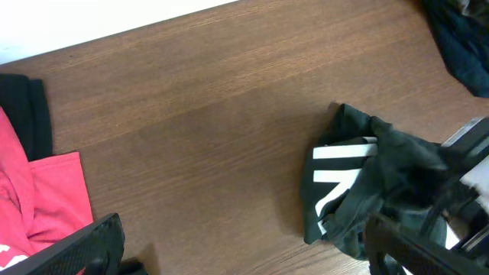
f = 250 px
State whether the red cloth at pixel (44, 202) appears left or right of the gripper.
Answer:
Easy: left.
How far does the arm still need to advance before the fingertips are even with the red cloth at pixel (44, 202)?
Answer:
Still 17.1 cm.
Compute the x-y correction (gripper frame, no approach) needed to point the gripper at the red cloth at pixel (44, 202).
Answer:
Move the gripper 25.3 cm left and 13.8 cm down.
